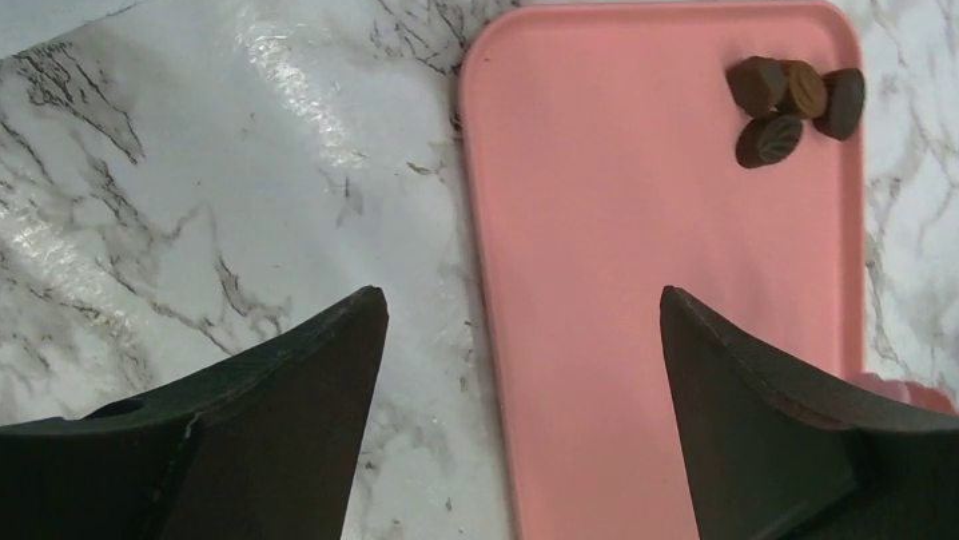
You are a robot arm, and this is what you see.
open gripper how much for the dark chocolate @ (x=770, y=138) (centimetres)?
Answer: 2.1 cm
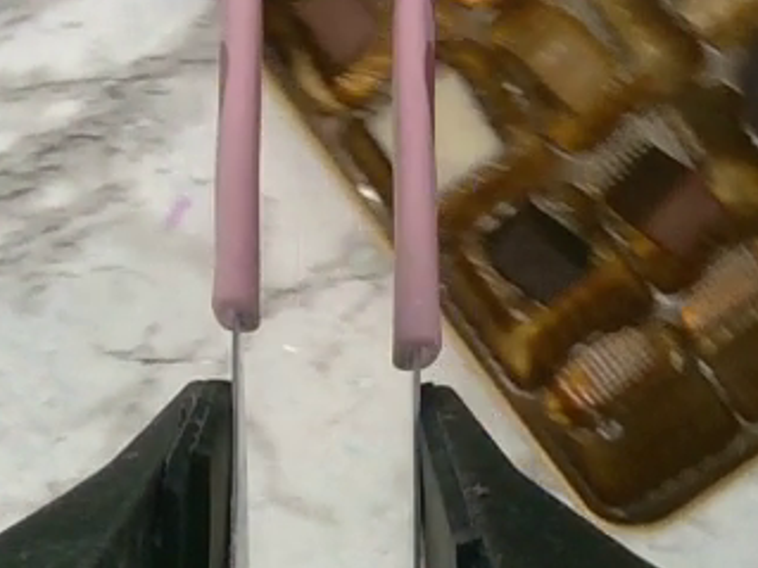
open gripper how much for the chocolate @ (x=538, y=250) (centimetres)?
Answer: 2.5 cm
